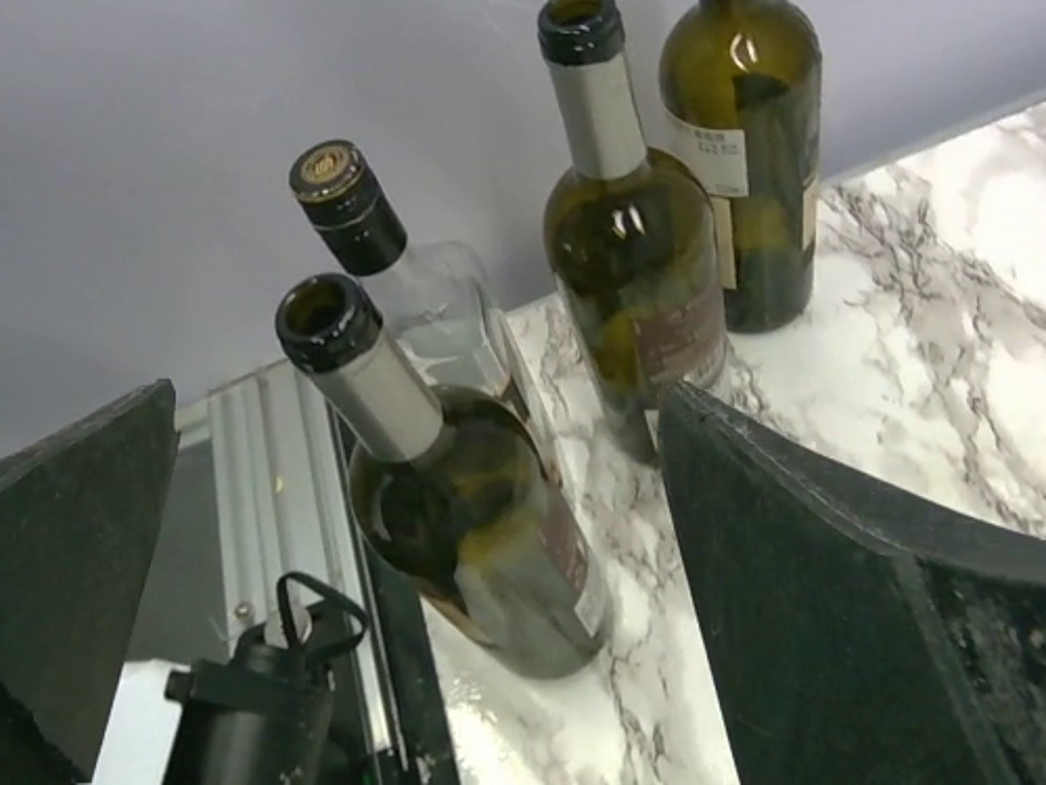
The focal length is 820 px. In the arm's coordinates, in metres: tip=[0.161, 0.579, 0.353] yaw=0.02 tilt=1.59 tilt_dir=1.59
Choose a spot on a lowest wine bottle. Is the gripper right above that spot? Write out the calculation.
Lowest wine bottle: at (455, 507)
Spot straight below the gripper: (639, 771)
Error right in the image ~ -0.032 m
Error up in the image ~ 0.048 m
Image right, in the arm's axes = (cos(yaw), sin(yaw)) = (cos(0.02), sin(0.02)) = (1.000, 0.020)
Image up, in the arm's axes = (-sin(yaw), cos(yaw)) = (-0.020, 1.000)
Move = error right * image right + error up * image up = -0.032 * (1.000, 0.020) + 0.048 * (-0.020, 1.000) = (-0.033, 0.047) m
New position = tip + move = (0.161, 0.579) + (-0.033, 0.047) = (0.128, 0.626) m
Distance to move = sqrt((-0.033)**2 + 0.047**2) = 0.057 m
Lined up (within 0.02 m)? 0.057 >= 0.02, so no
